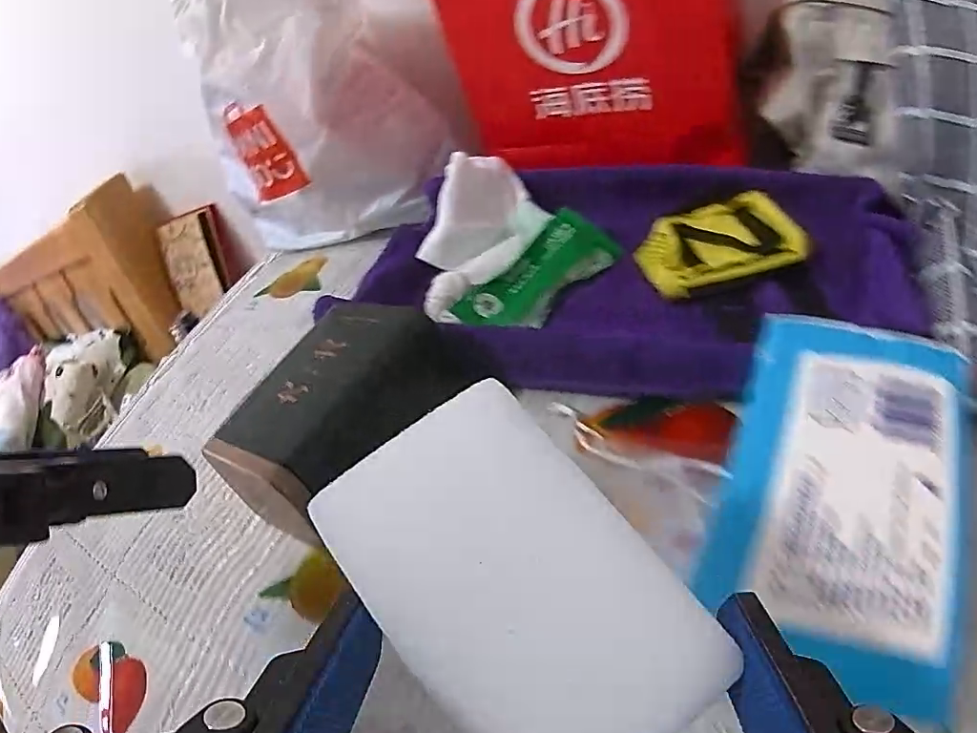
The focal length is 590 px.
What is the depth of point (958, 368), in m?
0.195
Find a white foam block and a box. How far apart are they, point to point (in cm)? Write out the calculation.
White foam block: pixel (554, 636), depth ≈ 9.8 cm
Box: pixel (369, 369), depth ≈ 27.3 cm
Gap in the image plane ≈ 11.2 cm
Depth gap = 27.3 - 9.8 = 17.5 cm
Distance = √(gap in the image plane² + depth gap²) = √(11.2² + 17.5²) = 20.8 cm
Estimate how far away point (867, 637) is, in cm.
14.2
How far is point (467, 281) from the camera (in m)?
0.371
